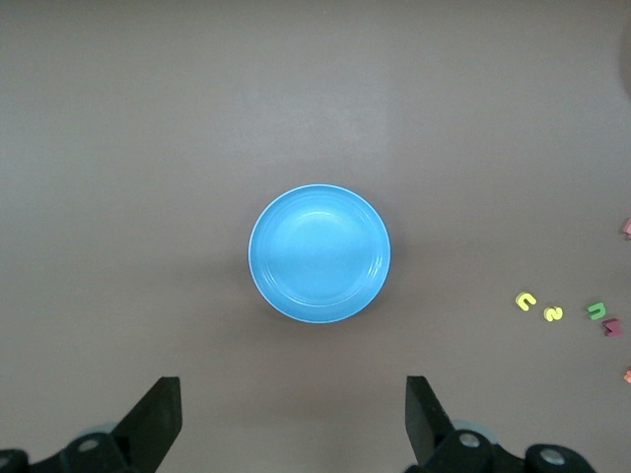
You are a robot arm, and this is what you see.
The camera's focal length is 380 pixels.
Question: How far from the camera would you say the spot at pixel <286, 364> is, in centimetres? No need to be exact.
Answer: ~58 cm

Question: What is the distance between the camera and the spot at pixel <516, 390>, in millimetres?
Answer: ~596 mm

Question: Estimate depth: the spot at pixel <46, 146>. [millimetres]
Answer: ~527 mm

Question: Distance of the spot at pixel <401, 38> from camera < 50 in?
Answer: yep

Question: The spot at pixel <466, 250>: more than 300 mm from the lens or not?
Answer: yep

